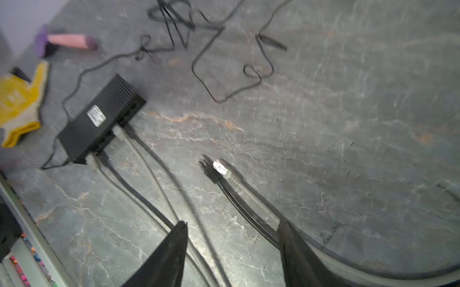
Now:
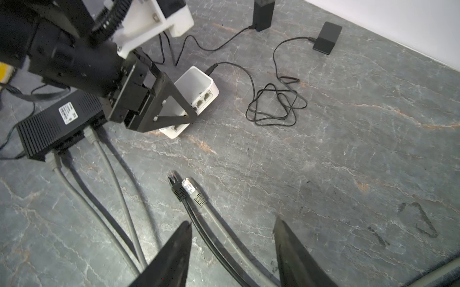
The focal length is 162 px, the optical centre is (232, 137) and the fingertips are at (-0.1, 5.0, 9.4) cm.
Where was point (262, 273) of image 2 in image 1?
[313, 245]
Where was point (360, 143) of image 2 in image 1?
[414, 89]
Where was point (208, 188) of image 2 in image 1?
[240, 167]
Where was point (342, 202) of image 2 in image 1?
[399, 160]
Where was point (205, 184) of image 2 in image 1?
[237, 163]
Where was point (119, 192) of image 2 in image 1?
[155, 182]
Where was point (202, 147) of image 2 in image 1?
[227, 126]
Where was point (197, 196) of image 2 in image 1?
[230, 176]
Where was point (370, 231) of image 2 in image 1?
[441, 188]
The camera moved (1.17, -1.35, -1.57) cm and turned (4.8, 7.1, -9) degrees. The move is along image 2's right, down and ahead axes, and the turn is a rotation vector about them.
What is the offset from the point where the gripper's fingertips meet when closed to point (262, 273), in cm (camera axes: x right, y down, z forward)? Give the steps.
Same point in image 1: (313, 245)
Lens distortion: small
Corrected for the turn = (313, 245) rotated by (-4.8, -7.1, 9) degrees = (275, 270)
Parallax in x = 275 - 262 = 13 px
Pixels from centre = 275 - 232 = 43 px
Depth = (focal length * move right - pixels from centre * move ahead) / parallax = (162 * 1.17 - 43 * (-1.57)) / 13 = (189.54 - (-67.51)) / 13 = 257.05 / 13 = 19.8 cm
Right of the camera ≈ 3.7 cm
Down from the camera ≈ 15.6 cm
From the fingertips = (right, down, depth) - fingertips = (3.7, 15.6, 19.8) - (-0.1, 5.0, 9.4) = (3.8, 10.6, 10.4) cm
Would closing now pinch that exact spot? no
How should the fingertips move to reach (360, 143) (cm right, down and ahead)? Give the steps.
Same point in image 1: (414, 89)
Lens distortion: small
Corrected for the turn = (414, 89) rotated by (-4.8, -7.1, 9) degrees = (376, 132)
Parallax in x = 376 - 360 = 16 px
Pixels from centre = 376 - 232 = 144 px
Depth = (focal length * move right - pixels from centre * move ahead) / parallax = (162 * 1.17 - 144 * (-1.57)) / 16 = (189.54 - (-226.08)) / 16 = 415.62 / 16 = 26.0 cm
Right of the camera = (x - centre x) * depth / focal length = (360 - 232) * 26.0 / 162 = 20.5 cm
Down from the camera = (y - centre y) * depth / focal length = (143 - 137) * 26.0 / 162 = 1.0 cm
From the fingertips = (right, down, depth) - fingertips = (20.5, 1.0, 26.0) - (-0.1, 5.0, 9.4) = (20.6, -4.0, 16.6) cm
Would closing now pinch that exact spot? no
